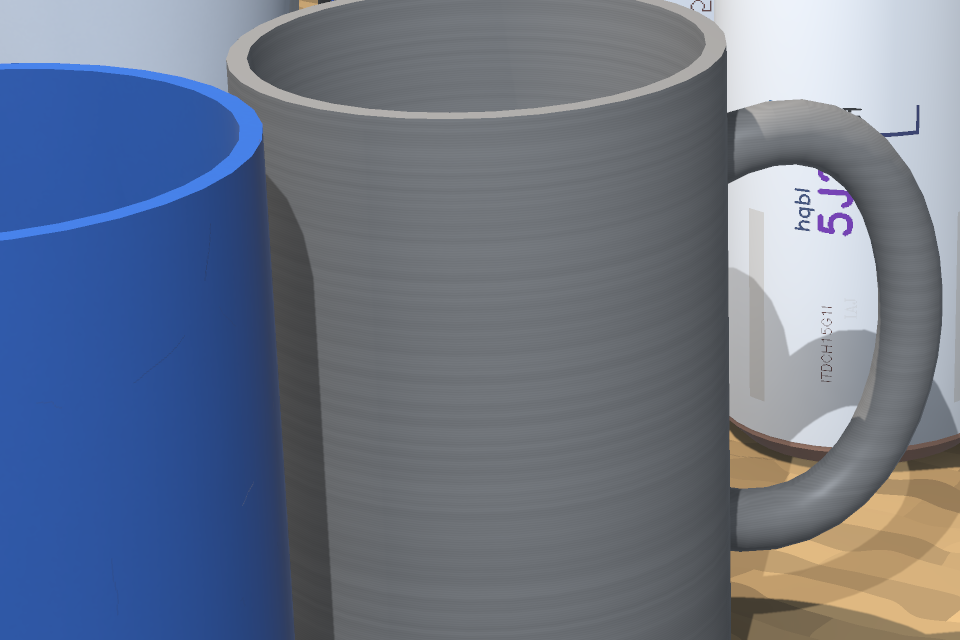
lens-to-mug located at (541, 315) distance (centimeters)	42.5
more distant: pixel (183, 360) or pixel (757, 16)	pixel (757, 16)
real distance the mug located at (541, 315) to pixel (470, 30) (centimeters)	7.3
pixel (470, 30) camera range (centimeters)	48.2
